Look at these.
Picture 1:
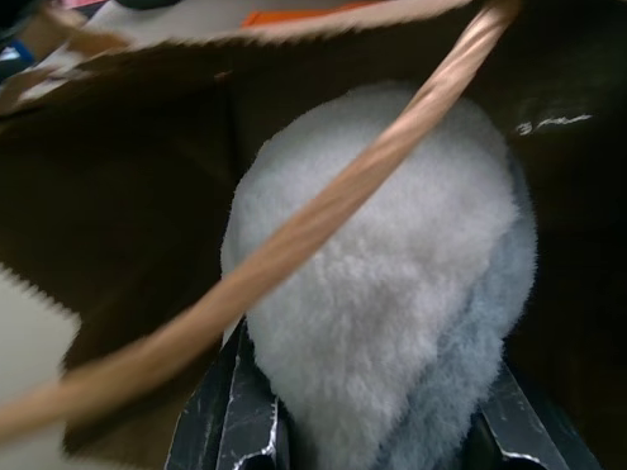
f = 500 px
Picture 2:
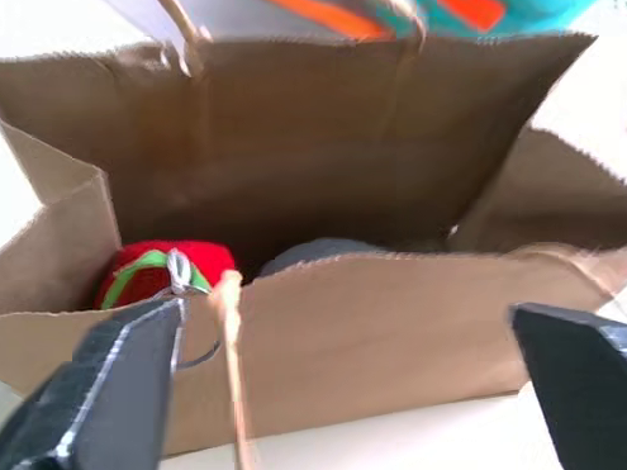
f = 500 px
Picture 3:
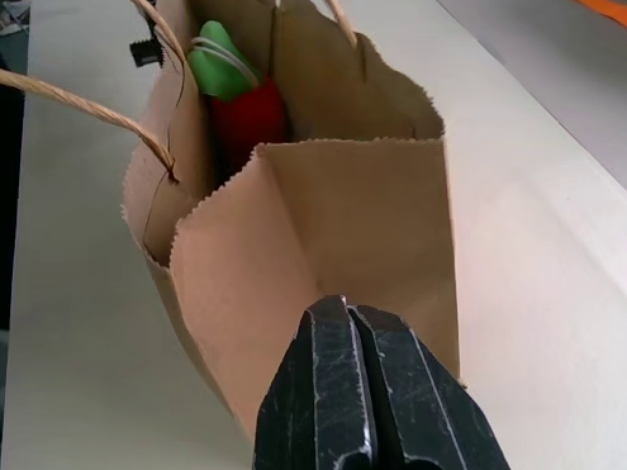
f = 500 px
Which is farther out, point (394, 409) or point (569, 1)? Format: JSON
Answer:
{"value": "point (569, 1)"}
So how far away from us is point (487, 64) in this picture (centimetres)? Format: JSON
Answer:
{"value_cm": 40.5}
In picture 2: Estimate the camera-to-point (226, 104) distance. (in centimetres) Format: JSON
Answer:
{"value_cm": 21.1}
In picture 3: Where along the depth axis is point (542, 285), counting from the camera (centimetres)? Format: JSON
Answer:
{"value_cm": 26.8}
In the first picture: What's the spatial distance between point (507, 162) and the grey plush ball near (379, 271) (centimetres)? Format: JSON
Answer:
{"value_cm": 2.7}
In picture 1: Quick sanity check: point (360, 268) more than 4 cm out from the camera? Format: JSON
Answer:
{"value": true}
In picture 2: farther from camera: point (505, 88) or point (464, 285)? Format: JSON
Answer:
{"value": "point (505, 88)"}
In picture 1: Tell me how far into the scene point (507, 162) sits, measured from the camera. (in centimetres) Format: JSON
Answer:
{"value_cm": 7.0}
